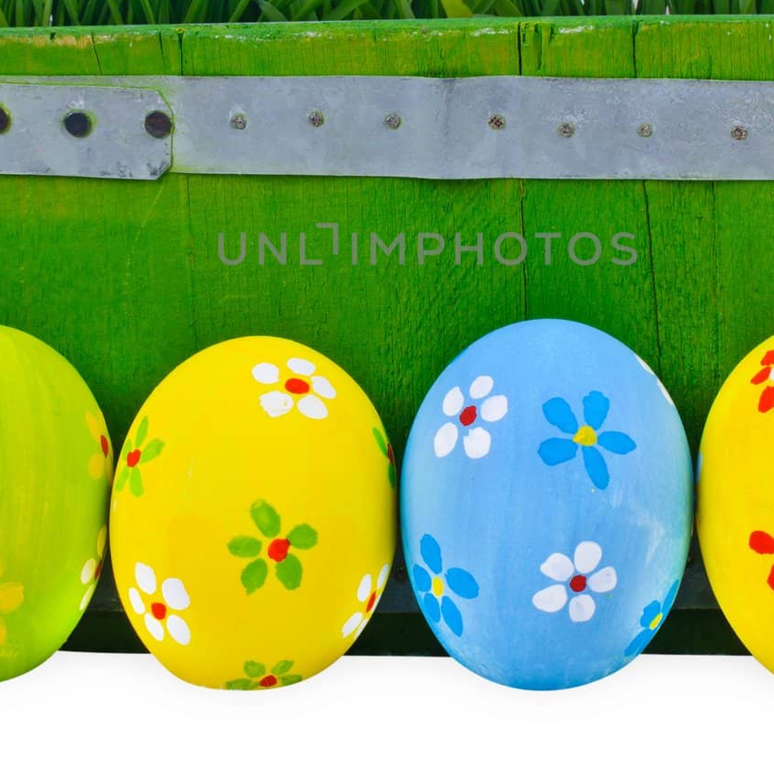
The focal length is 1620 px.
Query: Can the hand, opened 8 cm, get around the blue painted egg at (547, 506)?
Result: yes
